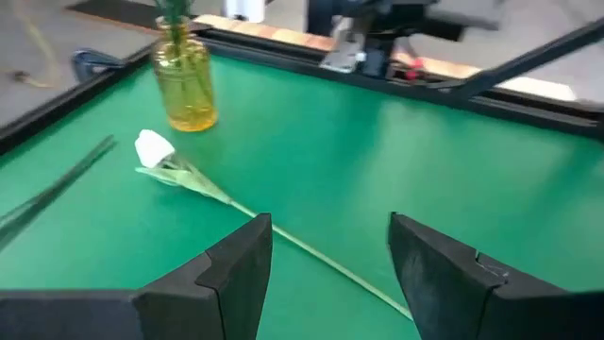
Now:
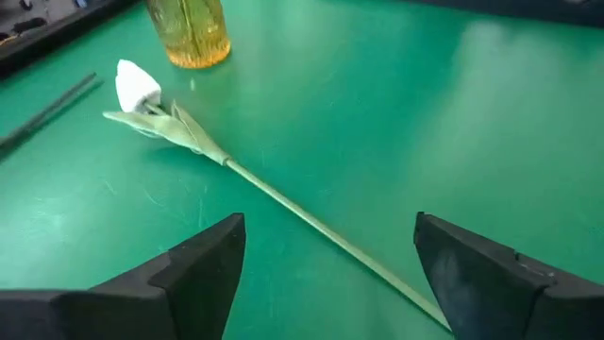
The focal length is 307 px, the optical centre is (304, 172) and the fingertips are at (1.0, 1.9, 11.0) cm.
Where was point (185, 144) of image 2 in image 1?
[198, 189]
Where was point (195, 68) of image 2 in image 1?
[192, 131]
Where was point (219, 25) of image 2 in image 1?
[211, 102]
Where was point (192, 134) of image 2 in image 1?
[202, 182]
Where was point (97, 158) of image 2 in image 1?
[126, 203]
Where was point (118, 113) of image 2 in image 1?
[146, 169]
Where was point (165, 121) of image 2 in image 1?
[183, 173]
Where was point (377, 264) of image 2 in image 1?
[352, 274]
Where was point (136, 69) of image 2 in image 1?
[157, 136]
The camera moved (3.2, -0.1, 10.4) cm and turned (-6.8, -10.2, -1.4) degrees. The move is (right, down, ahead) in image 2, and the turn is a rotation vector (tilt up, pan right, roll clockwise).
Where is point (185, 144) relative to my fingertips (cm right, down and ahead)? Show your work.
In image 1: (198, 189)
Lens distortion: small
Without the rotation = (198, 189) rotated by (6.8, 10.2, 1.4) degrees = (256, 151)
Parallax in x = 256 − 185 = 71 px
Pixels from centre = 256 − 304 = -48 px
Depth = (focal length × move right − pixels from centre × move ahead) ÷ parallax = (307 × 3.2 − (-48) × 10.4) ÷ 71 = (982.4 − (-499.2)) ÷ 71 = 1481.6 ÷ 71 = 20.9 cm
Right of the camera = (x − centre x) × depth ÷ focal length = (185 − 304) × 20.9 ÷ 307 = -8.1 cm
Down from the camera = (y − centre y) × depth ÷ focal length = (144 − 172) × 20.9 ÷ 307 = -1.9 cm
Offset = (right, down, depth) − fingertips = (-8.1, -1.9, 20.9) − (1.0, 1.9, 11.0) = (-9.1, -3.8, 9.9) cm
If I closed now, would that point be between the fingertips? no
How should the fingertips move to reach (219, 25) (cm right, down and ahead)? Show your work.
In image 1: (211, 102)
Lens distortion: small
Without the rotation = (211, 102) rotated by (6.8, 10.2, 1.4) degrees = (268, 64)
Parallax in x = 268 − 219 = 49 px
Pixels from centre = 268 − 304 = -36 px
Depth = (focal length × move right − pixels from centre × move ahead) ÷ parallax = (307 × 3.2 − (-36) × 10.4) ÷ 49 = (982.4 − (-374.4)) ÷ 49 = 1356.8 ÷ 49 = 27.7 cm
Right of the camera ≈ -7.8 cm
Down from the camera ≈ -13.5 cm
Offset = (right, down, depth) − fingertips = (-7.8, -13.5, 27.7) − (1.0, 1.9, 11.0) = (-8.8, -15.4, 16.7) cm
If I closed now, would that point be between the fingertips? no
